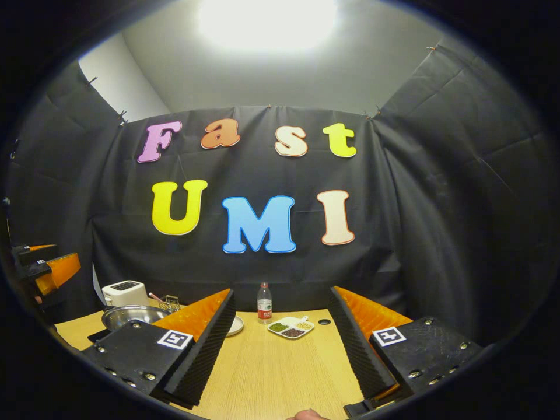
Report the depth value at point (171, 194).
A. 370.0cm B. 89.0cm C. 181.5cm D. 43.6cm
B
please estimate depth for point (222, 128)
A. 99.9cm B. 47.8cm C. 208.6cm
A
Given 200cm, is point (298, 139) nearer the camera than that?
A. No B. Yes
B
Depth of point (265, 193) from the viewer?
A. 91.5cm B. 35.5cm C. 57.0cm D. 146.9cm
A
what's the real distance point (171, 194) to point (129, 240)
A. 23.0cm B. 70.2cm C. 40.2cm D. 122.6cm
C
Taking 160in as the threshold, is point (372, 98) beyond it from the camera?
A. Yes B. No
B
